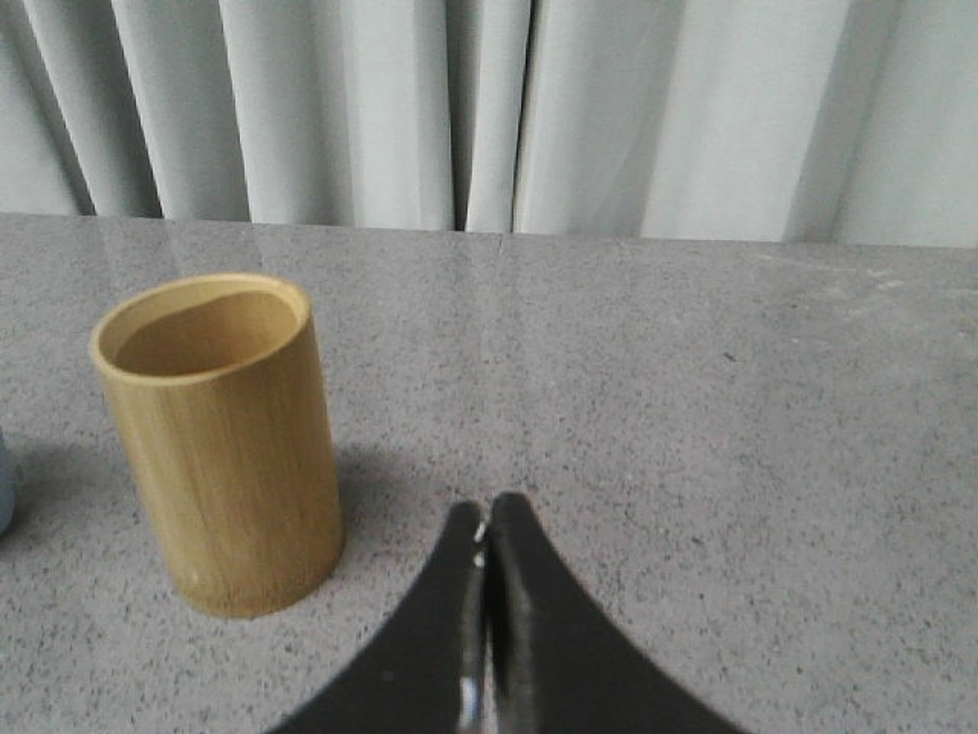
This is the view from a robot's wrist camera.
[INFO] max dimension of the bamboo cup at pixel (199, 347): 15 cm
